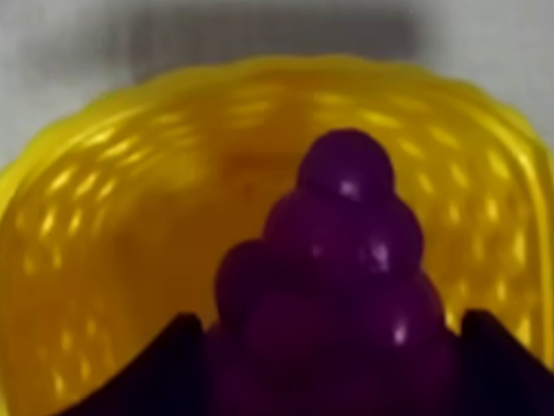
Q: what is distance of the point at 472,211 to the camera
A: The camera sees the point at 472,211 at a depth of 21.4 cm.
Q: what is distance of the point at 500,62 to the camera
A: The camera sees the point at 500,62 at a depth of 27.1 cm.
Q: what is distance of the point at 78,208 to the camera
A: The camera sees the point at 78,208 at a depth of 21.6 cm.
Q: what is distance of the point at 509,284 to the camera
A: The camera sees the point at 509,284 at a depth of 20.2 cm.
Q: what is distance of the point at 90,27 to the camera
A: The camera sees the point at 90,27 at a depth of 25.8 cm.
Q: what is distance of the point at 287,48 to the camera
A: The camera sees the point at 287,48 at a depth of 26.4 cm.
